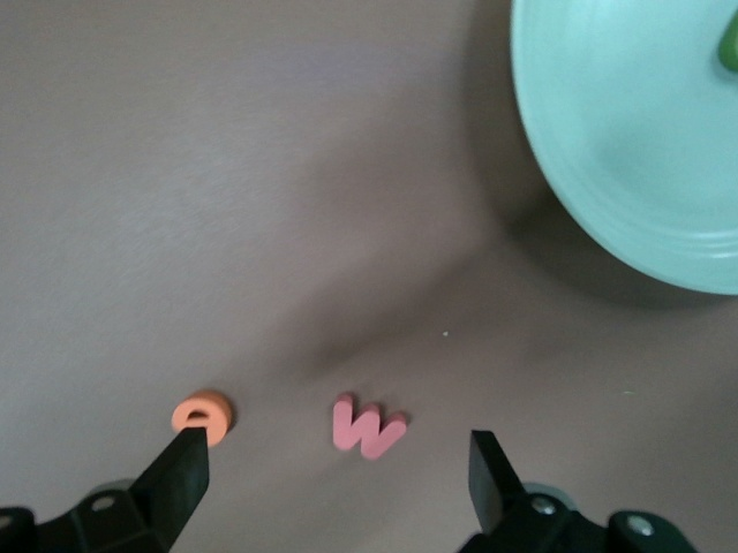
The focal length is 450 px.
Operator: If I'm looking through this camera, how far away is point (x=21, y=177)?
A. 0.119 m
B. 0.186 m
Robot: B.
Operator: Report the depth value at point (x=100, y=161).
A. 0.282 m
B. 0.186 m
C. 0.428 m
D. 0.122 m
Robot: B.
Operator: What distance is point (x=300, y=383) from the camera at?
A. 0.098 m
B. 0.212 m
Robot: B.
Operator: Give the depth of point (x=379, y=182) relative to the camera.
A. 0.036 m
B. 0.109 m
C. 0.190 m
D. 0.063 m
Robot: C.
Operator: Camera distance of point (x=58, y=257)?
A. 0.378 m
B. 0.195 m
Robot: B.
